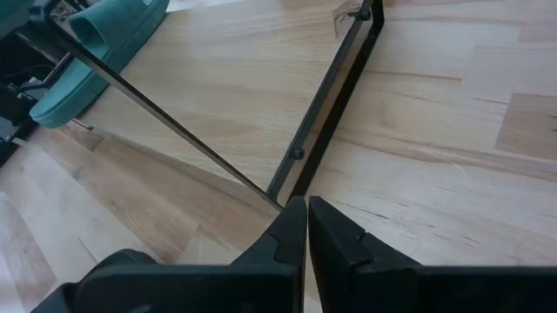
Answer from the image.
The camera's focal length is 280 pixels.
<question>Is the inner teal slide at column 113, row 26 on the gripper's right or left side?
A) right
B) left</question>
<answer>B</answer>
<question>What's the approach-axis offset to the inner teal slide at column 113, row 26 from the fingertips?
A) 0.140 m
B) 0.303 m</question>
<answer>B</answer>
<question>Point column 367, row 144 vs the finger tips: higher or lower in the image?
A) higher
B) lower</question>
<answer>A</answer>
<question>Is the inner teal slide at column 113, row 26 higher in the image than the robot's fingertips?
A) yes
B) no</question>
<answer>A</answer>
